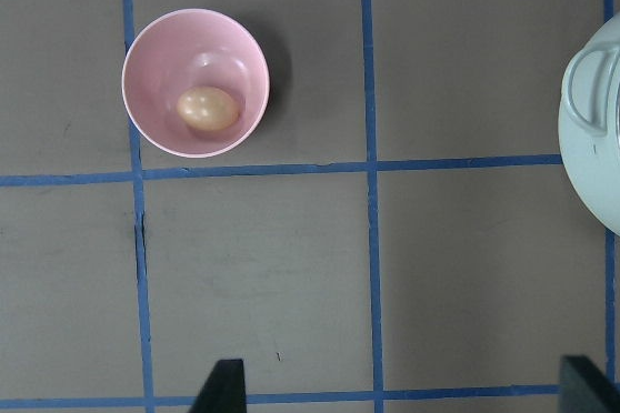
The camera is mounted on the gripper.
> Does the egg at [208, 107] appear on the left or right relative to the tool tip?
Left.
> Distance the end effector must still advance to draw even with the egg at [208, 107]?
337 millimeters.
